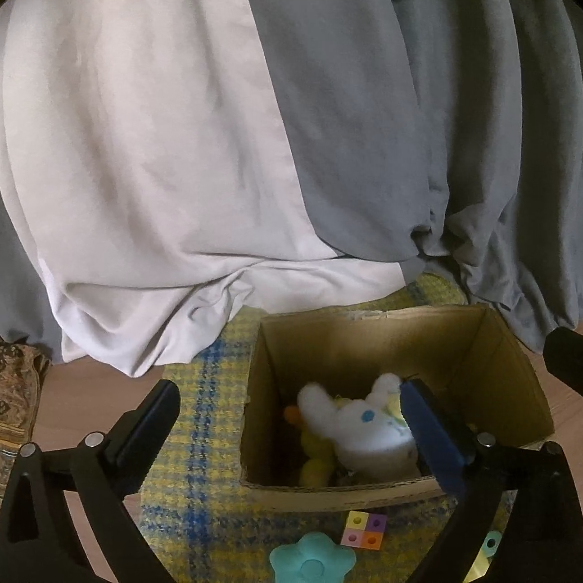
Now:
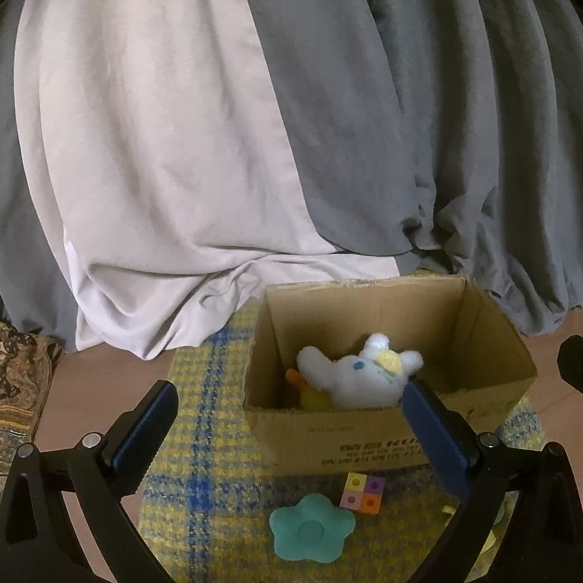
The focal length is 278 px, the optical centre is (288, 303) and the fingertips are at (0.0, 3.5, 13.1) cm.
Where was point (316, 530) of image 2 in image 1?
[317, 569]
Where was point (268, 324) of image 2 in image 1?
[265, 357]
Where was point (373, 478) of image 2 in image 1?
[375, 516]
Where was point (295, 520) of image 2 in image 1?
[295, 559]
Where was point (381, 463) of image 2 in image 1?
[384, 502]
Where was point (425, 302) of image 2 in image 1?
[438, 333]
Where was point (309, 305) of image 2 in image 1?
[310, 336]
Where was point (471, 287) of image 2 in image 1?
[490, 318]
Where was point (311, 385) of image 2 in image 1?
[313, 432]
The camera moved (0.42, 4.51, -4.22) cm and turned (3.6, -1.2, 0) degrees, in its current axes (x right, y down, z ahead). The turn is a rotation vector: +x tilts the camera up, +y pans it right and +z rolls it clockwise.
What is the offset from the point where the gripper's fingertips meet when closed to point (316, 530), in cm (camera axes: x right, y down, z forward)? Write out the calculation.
Match in image 1: (317, 569)
Lens distortion: too large to triangulate
Depth by eye ≈ 18.9 cm
Right of the camera ≈ 2.5 cm
Down from the camera ≈ 20.8 cm
From the fingertips = (right, down, depth) - fingertips = (2.5, 20.8, 18.9) - (0.0, 3.5, 13.1) = (2.5, 17.3, 5.8) cm
Between the fingers? no
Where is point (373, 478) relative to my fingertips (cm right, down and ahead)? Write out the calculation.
Match in image 1: (375, 516)
Lens distortion: too large to triangulate
Depth by eye ≈ 23.0 cm
Right of the camera ≈ 8.5 cm
Down from the camera ≈ 17.7 cm
From the fingertips = (right, down, depth) - fingertips = (8.5, 17.7, 23.0) - (0.0, 3.5, 13.1) = (8.5, 14.2, 9.9) cm
Between the fingers? no
